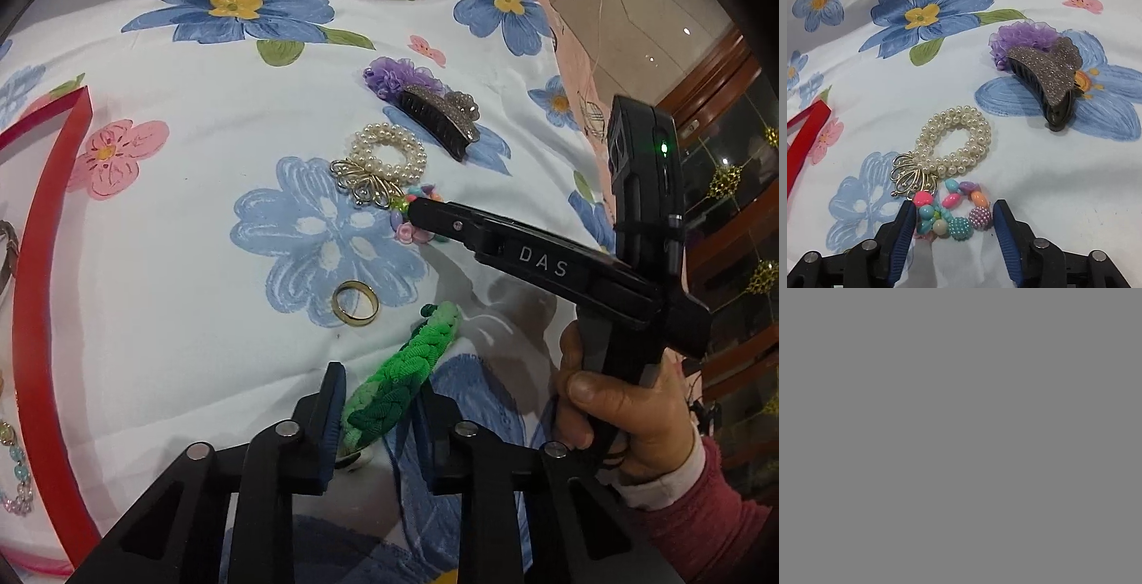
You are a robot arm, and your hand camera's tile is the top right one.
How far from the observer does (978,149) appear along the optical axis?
14.0 cm

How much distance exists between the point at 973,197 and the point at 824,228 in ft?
0.464

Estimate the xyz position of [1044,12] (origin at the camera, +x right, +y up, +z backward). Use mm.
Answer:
(129, 211, -260)

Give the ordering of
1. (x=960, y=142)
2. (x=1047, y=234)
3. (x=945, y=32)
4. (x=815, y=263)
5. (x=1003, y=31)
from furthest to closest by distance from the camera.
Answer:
(x=945, y=32), (x=1003, y=31), (x=960, y=142), (x=1047, y=234), (x=815, y=263)

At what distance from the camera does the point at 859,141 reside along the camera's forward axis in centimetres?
19.8

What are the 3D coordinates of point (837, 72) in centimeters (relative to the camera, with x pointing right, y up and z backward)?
(-25.7, 15.2, -34.4)

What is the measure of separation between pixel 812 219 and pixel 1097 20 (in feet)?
1.482

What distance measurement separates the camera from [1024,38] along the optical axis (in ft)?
0.588

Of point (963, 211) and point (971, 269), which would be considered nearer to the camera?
point (971, 269)

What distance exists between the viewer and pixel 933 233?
11.8cm

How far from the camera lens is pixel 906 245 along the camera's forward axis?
9.0cm

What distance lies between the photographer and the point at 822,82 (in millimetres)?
357

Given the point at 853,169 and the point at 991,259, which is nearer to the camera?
the point at 991,259

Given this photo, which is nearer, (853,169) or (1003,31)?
(853,169)

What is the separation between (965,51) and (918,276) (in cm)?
24.0

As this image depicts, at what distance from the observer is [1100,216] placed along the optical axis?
0.304 ft

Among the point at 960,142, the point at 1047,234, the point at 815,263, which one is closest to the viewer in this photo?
the point at 815,263

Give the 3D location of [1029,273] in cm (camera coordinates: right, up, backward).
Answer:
(2.5, -4.8, -6.3)

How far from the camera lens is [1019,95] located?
0.169 meters

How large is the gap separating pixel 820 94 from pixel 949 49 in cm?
27.8

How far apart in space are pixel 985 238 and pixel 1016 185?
0.122ft

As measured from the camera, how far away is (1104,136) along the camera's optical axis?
0.388ft

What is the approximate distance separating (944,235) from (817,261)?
0.076 meters
